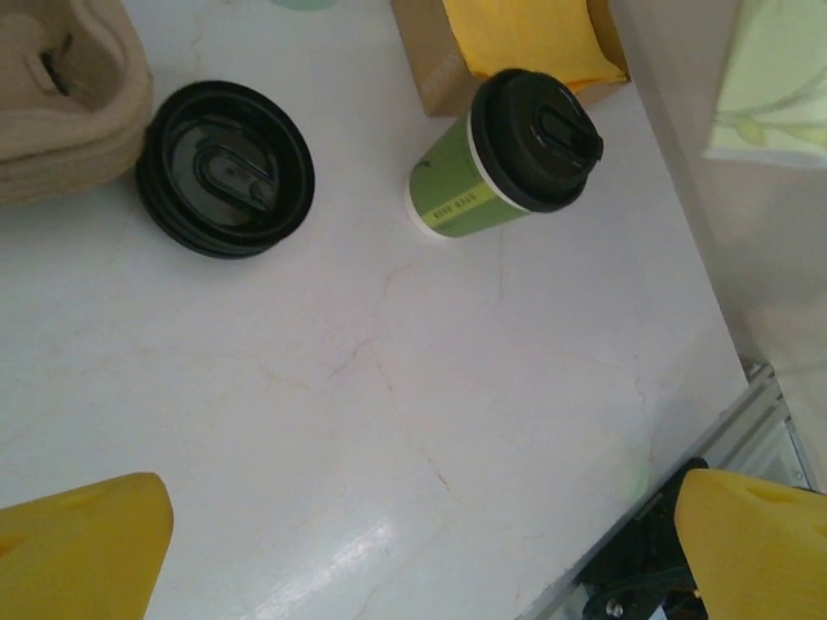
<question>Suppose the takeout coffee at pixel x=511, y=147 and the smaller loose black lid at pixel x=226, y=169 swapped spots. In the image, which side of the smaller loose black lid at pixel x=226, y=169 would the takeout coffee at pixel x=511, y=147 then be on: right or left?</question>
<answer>left</answer>
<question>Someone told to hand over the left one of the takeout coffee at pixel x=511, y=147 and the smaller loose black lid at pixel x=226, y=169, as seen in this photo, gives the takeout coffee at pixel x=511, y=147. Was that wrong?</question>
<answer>yes</answer>
